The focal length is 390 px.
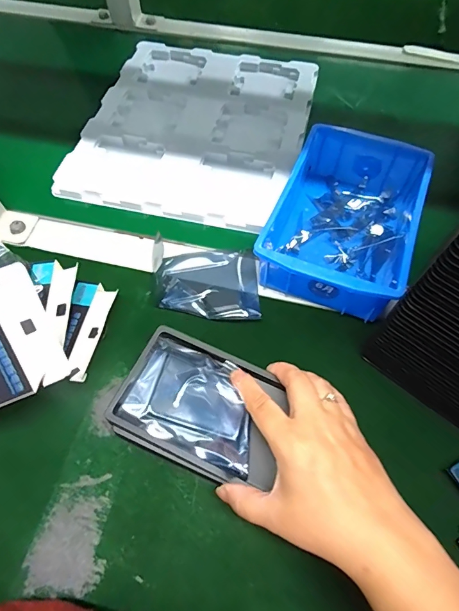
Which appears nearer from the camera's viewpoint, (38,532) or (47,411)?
(38,532)

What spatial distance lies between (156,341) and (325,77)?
0.479m

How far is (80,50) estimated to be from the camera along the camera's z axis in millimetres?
641

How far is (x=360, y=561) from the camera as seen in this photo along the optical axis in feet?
0.702

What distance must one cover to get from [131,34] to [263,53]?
8.97 inches

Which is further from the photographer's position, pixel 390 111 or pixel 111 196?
pixel 390 111

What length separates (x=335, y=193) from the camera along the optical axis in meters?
0.455

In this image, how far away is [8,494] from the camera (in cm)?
30.8

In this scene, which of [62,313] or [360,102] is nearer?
[62,313]

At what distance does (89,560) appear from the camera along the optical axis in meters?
0.284

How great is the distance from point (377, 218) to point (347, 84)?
26.2 cm

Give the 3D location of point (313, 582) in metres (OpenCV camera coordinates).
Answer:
(0.058, 0.193, 0.269)

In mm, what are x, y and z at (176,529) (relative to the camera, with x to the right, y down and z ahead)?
(-40, 171, 294)

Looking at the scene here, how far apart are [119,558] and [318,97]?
601 millimetres

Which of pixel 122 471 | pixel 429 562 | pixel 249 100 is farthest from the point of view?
pixel 249 100

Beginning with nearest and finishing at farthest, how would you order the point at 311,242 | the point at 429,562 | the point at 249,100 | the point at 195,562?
the point at 429,562, the point at 195,562, the point at 311,242, the point at 249,100

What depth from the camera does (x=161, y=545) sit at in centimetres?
28.9

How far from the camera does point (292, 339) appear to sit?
381 millimetres

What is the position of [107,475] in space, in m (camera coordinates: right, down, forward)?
(-0.099, 0.138, 0.312)

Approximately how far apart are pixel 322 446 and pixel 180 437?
0.115 m

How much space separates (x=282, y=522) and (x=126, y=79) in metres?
0.590

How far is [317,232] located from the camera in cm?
42.3

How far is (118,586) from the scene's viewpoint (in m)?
0.276
